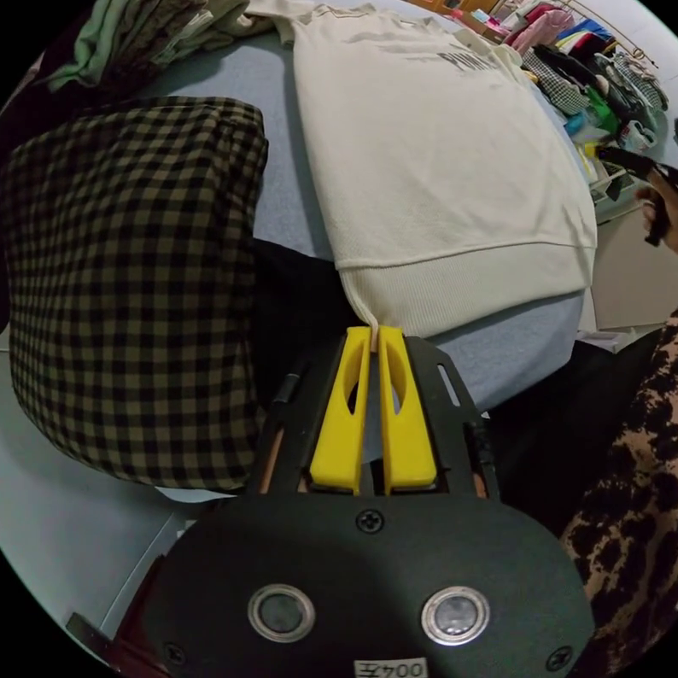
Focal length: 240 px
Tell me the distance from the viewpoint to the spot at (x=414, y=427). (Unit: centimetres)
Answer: 7.4 centimetres.
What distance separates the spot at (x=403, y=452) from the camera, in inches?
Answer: 2.7 inches.
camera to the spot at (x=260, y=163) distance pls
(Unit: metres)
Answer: 0.186 metres.
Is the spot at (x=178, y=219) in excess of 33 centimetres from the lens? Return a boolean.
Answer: False
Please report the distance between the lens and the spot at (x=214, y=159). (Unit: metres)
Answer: 0.143 metres.
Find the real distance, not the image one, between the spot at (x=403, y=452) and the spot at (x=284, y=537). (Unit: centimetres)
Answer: 4.2 centimetres.
